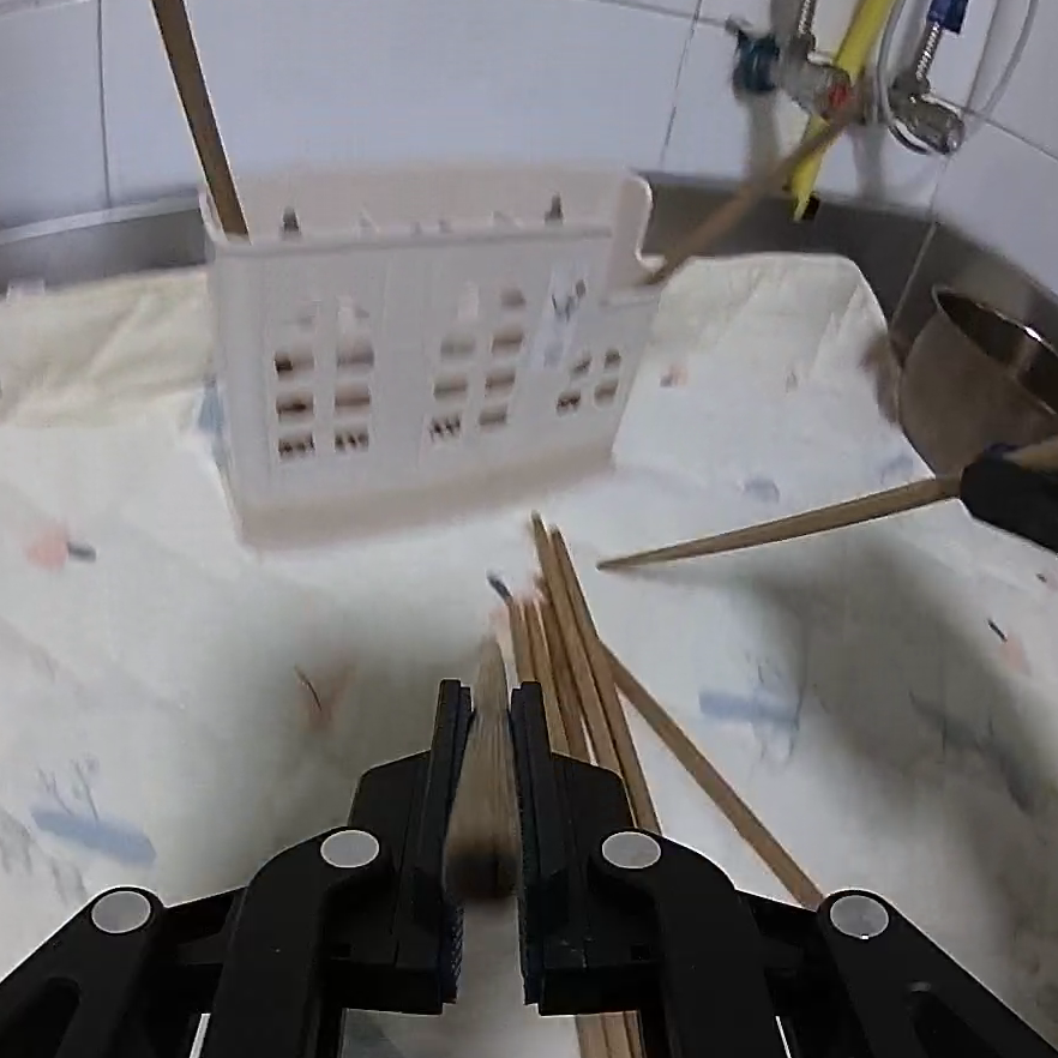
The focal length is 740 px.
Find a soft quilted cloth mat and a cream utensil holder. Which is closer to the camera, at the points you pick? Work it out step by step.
Soft quilted cloth mat: at (6, 653), depth ≈ 24.5 cm
Cream utensil holder: at (430, 373), depth ≈ 27.7 cm
Compare the depths: 24.5 < 27.7
Closer: soft quilted cloth mat
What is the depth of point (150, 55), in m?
0.269
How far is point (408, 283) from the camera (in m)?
0.243
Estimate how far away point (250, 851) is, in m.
0.215
